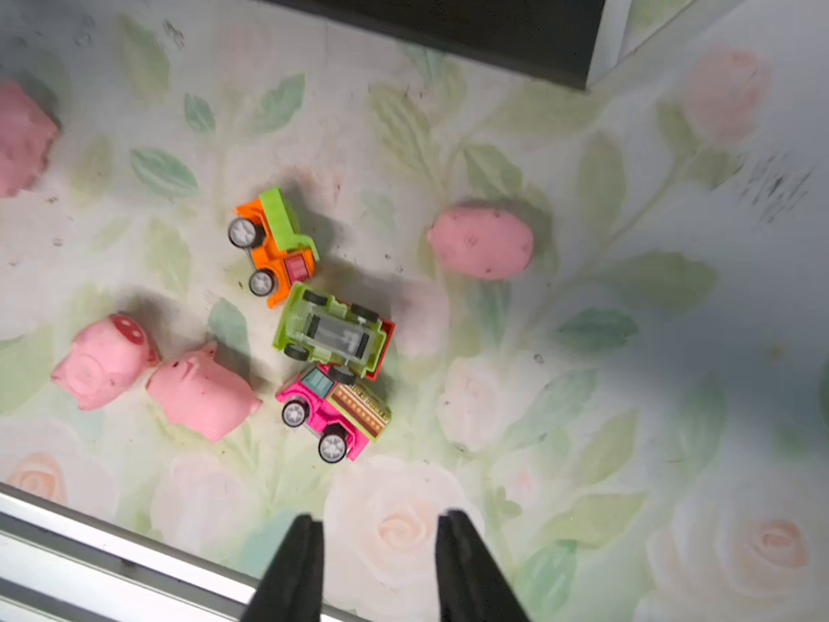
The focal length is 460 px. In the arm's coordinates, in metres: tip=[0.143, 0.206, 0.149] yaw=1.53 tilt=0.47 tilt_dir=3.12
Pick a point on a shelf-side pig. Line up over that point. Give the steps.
Shelf-side pig: at (482, 241)
Going straight down, the gripper lands at: (370, 385)
Error right in the picture ≈ 0.050 m
Error up in the picture ≈ 0.064 m
Picture right, in the arm's axes = (cos(yaw), sin(yaw)) = (cos(1.53), sin(1.53)) = (0.041, 0.999)
Picture up, in the arm's axes = (-sin(yaw), cos(yaw)) = (-0.999, 0.041)
Move = error right · picture right + error up · picture up = 0.050 · (0.041, 0.999) + 0.064 · (-0.999, 0.041) = (-0.062, 0.053) m
Goal = tip + move = (0.143, 0.206) + (-0.062, 0.053) = (0.081, 0.259) m
Distance to move = √((-0.062)² + 0.053²) = 0.082 m
Already lined up (within 0.02 m)? 0.082 ≥ 0.02, so no
